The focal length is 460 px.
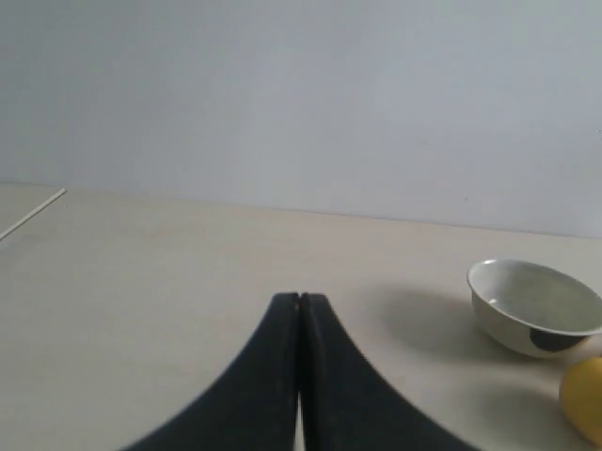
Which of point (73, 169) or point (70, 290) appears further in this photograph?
point (73, 169)

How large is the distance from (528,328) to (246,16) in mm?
467

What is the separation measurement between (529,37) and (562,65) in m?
0.060

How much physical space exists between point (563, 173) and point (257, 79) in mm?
446

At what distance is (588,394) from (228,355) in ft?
0.917

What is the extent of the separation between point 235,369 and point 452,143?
617mm

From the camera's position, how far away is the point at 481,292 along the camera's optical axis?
0.480m

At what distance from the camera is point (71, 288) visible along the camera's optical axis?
1.564ft

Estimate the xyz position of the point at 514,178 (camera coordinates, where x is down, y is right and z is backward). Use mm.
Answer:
(-37, 306, -663)

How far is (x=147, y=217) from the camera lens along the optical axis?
2.090ft

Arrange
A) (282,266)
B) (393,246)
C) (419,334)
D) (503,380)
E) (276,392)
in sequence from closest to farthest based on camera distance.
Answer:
(276,392) < (503,380) < (419,334) < (282,266) < (393,246)

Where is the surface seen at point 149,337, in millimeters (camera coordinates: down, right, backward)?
(120, -135, -420)

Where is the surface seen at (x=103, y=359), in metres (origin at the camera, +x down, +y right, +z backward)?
(0.130, -0.163, -0.391)

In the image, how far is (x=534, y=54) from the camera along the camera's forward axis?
0.590m

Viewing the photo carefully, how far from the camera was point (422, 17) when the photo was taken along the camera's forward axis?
22.68 inches

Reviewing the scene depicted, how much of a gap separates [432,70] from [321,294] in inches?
12.82

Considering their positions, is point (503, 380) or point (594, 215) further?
point (594, 215)

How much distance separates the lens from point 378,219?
694mm

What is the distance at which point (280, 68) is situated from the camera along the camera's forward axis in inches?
24.01

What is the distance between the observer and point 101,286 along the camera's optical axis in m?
0.486

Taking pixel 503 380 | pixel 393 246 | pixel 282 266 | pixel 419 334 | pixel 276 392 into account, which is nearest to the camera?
pixel 276 392

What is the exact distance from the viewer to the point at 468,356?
0.429 metres

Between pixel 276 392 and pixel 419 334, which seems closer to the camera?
pixel 276 392
